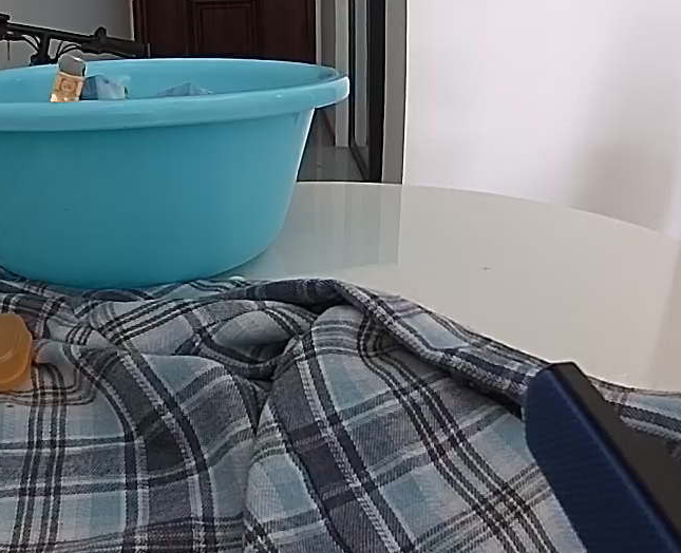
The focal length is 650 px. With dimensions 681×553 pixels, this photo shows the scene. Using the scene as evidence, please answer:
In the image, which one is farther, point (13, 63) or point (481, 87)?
point (13, 63)

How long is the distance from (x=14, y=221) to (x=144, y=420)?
0.153 meters

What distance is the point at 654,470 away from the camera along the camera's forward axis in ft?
0.265

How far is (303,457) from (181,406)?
0.059 m

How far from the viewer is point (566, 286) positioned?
0.415 m

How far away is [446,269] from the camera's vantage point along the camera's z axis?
0.438 m

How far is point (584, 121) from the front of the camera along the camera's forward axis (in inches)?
66.29

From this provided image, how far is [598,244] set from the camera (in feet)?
1.559

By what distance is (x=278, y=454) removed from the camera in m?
0.234

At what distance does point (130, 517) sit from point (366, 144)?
2.847 metres

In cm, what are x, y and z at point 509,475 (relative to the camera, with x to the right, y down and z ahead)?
(6.5, 7.6, 23.4)

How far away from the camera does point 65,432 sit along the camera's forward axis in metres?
0.263

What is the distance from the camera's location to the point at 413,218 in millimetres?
519

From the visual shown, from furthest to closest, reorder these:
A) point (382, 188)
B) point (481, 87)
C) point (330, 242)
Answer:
point (481, 87), point (382, 188), point (330, 242)

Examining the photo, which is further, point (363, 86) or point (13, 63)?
point (363, 86)

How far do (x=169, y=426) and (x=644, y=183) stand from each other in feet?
6.055

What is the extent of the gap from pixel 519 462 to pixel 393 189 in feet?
1.234

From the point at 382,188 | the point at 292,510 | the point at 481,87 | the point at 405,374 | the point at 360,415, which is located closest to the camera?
the point at 292,510

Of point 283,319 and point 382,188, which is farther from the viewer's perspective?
point 382,188

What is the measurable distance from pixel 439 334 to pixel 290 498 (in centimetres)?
10.9

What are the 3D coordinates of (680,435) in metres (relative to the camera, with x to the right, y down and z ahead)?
(0.131, 0.065, 0.221)

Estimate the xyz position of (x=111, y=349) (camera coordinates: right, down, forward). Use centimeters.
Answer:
(-9.9, 3.4, 27.2)

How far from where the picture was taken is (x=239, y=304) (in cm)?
29.5
